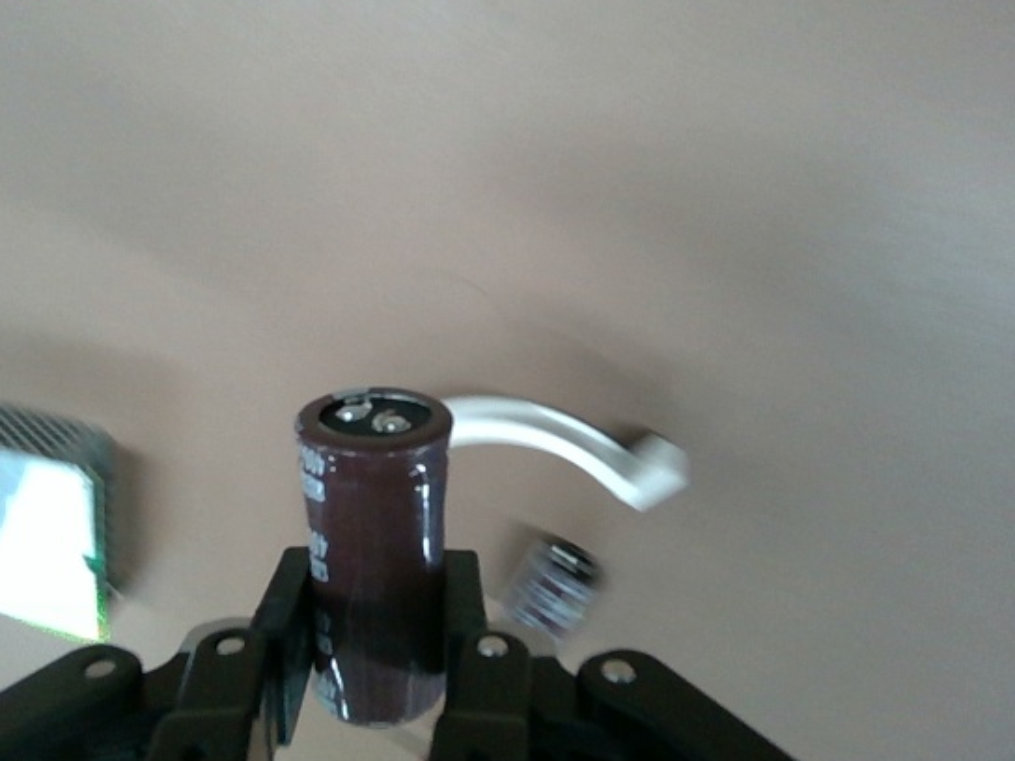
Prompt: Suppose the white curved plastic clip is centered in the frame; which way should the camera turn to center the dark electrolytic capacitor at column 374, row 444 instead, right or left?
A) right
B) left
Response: B)

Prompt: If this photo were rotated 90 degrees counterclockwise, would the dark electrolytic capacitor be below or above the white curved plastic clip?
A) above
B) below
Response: B)

